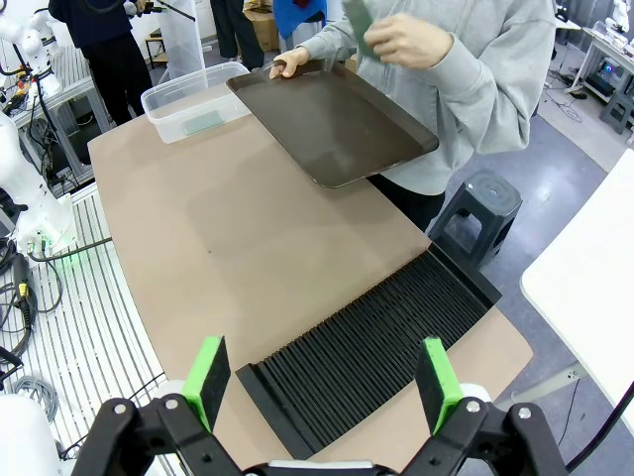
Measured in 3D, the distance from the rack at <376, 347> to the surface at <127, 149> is 85.8 centimeters.
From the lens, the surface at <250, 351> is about 60.3 centimeters away.
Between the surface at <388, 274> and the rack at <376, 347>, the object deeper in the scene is the surface at <388, 274>.
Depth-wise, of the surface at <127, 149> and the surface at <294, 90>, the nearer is the surface at <294, 90>.
